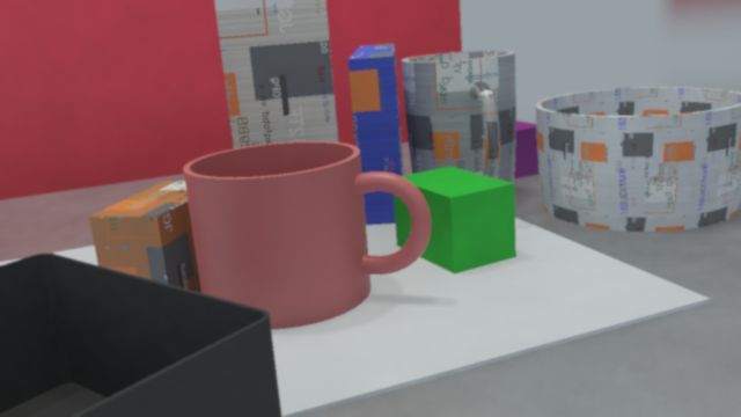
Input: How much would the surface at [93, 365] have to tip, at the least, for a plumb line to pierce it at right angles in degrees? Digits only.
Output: 90
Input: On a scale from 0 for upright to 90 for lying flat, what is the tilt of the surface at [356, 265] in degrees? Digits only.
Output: 0
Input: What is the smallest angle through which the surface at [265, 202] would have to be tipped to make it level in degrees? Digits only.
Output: 90
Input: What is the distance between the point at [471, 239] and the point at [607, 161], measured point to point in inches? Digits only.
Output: 4
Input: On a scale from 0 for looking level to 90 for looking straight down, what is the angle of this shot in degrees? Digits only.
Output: 15
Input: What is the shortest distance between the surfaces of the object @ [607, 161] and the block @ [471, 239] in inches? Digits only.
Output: 3
